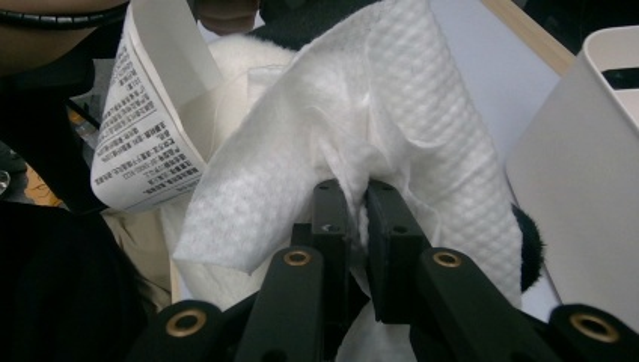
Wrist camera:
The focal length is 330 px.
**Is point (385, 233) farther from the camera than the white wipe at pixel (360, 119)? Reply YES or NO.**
NO

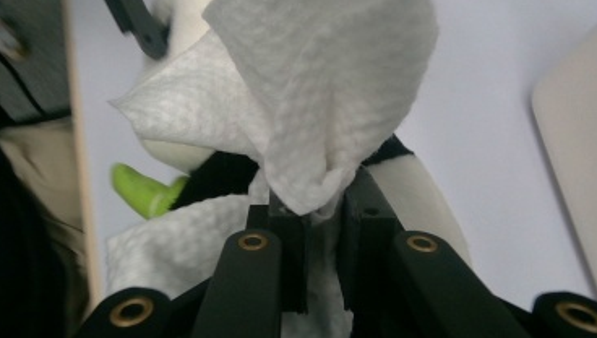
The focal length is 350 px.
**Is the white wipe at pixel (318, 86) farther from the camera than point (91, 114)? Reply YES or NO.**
NO

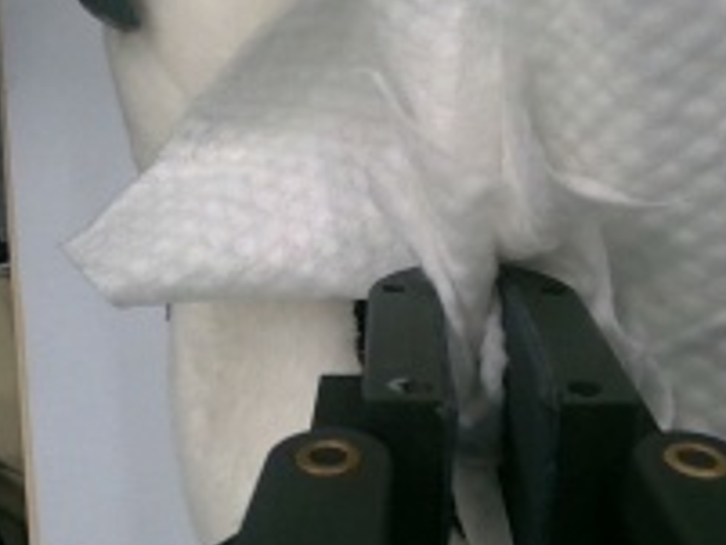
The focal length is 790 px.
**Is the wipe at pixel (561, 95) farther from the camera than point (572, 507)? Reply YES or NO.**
YES

